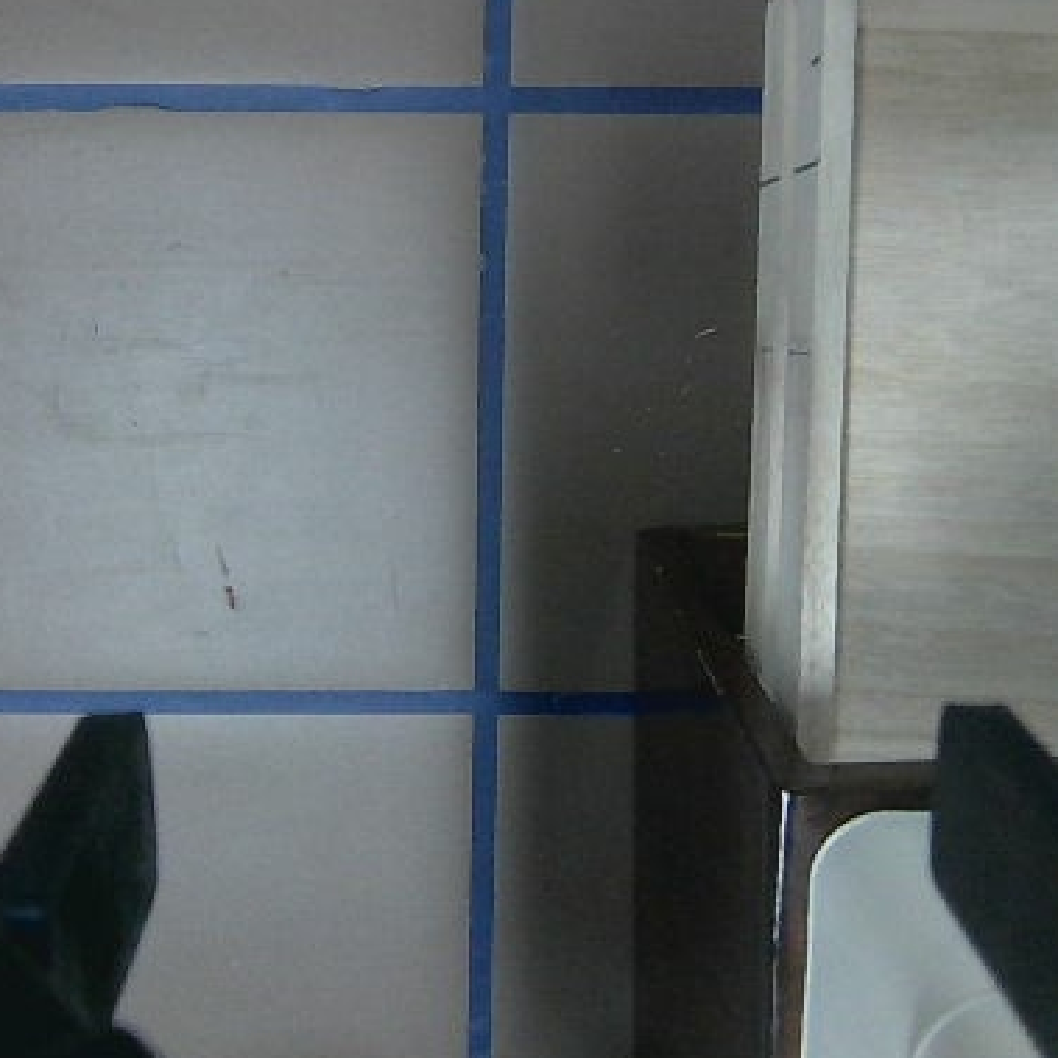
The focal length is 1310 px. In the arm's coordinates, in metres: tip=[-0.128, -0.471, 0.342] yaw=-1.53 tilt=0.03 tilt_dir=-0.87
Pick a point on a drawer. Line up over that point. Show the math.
Drawer: at (1056, 355)
Spot straight below the gripper: (482, 334)
Offset right in the image ≈ 0.164 m
Offset up in the image ≈ 0.008 m
Image right, in the arm's axes = (cos(yaw), sin(yaw)) = (cos(-1.53), sin(-1.53)) = (0.041, -0.999)
Image up, in the arm's axes = (-sin(yaw), cos(yaw)) = (0.999, 0.041)
Move = offset right × image right + offset up × image up = 0.164 × (0.041, -0.999) + 0.008 × (0.999, 0.041) = (0.015, -0.164) m
Target = tip + move = (-0.128, -0.471) + (0.015, -0.164) = (-0.113, -0.635) m
Distance to move = √(0.015² + (-0.164)²) = 0.165 m
Lined up before the move (within 0.02 m)? 0.165 ≥ 0.02, so no
